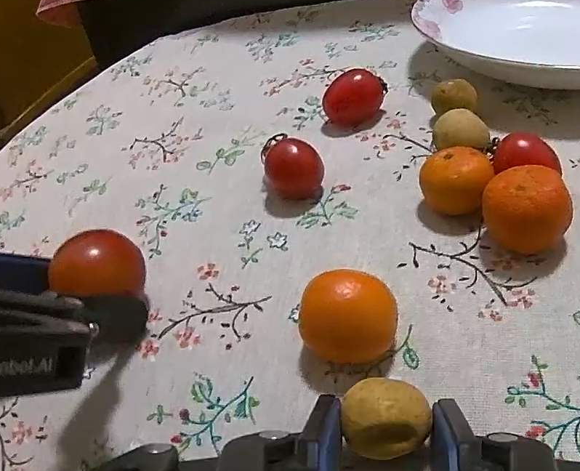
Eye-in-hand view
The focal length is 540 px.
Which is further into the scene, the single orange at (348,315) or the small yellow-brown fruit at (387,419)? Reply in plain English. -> Between the small yellow-brown fruit at (387,419) and the single orange at (348,315), the one that lies farther from the camera is the single orange.
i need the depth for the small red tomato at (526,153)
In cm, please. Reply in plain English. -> The distance between the lens and the small red tomato at (526,153) is 21.6 centimetres.
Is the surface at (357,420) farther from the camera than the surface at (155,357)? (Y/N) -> N
